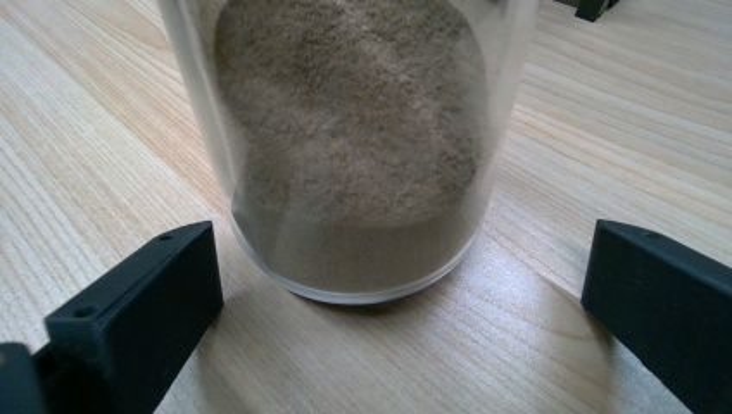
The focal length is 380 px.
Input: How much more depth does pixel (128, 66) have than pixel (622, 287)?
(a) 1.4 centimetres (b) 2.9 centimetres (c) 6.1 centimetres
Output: (c) 6.1 centimetres
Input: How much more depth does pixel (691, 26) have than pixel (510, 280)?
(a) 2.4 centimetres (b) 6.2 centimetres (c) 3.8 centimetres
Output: (b) 6.2 centimetres
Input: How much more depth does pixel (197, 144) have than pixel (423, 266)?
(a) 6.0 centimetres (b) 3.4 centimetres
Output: (b) 3.4 centimetres
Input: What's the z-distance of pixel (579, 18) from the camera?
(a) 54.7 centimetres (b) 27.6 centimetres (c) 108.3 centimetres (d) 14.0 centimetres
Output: (d) 14.0 centimetres
